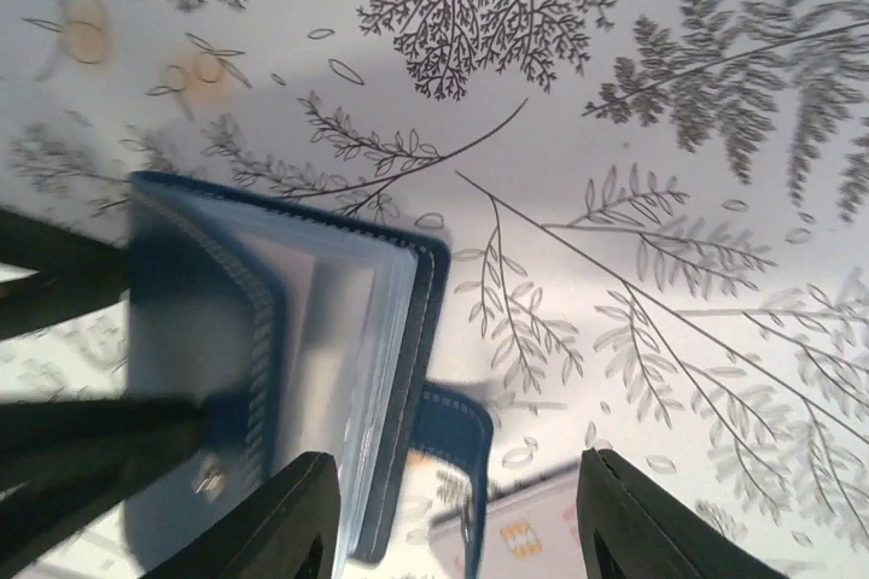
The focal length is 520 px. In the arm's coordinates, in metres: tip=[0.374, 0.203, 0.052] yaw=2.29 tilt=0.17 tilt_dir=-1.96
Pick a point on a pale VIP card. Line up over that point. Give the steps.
Pale VIP card: pixel (531, 542)
Spot straight below the gripper: (479, 372)
Error right in the picture ≈ 0.016 m
Error up in the picture ≈ -0.052 m
Picture right, in the arm's axes = (cos(yaw), sin(yaw)) = (cos(2.29), sin(2.29)) = (-0.659, 0.752)
Picture up, in the arm's axes = (-sin(yaw), cos(yaw)) = (-0.752, -0.659)
Move = error right × picture right + error up × picture up = 0.016 × (-0.659, 0.752) + (-0.052) × (-0.752, -0.659) = (0.029, 0.046) m
Goal = tip + move = (0.374, 0.203) + (0.029, 0.046) = (0.403, 0.249) m
Distance to move = √(0.029² + 0.046²) = 0.054 m
Lined up before the move (within 0.02 m)? 0.054 ≥ 0.02, so no
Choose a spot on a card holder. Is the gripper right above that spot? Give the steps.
Card holder: pixel (215, 310)
Spot straight below the gripper: (479, 372)
Error right in the picture ≈ -0.057 m
Error up in the picture ≈ 0.025 m
Picture right, in the arm's axes = (cos(yaw), sin(yaw)) = (cos(2.29), sin(2.29)) = (-0.659, 0.752)
Picture up, in the arm's axes = (-sin(yaw), cos(yaw)) = (-0.752, -0.659)
Move = error right × picture right + error up × picture up = -0.057 × (-0.659, 0.752) + 0.025 × (-0.752, -0.659) = (0.019, -0.059) m
Goal = tip + move = (0.374, 0.203) + (0.019, -0.059) = (0.393, 0.144) m
Distance to move = √(0.019² + (-0.059)²) = 0.062 m
Lined up (within 0.02 m)? 0.062 ≥ 0.02, so no
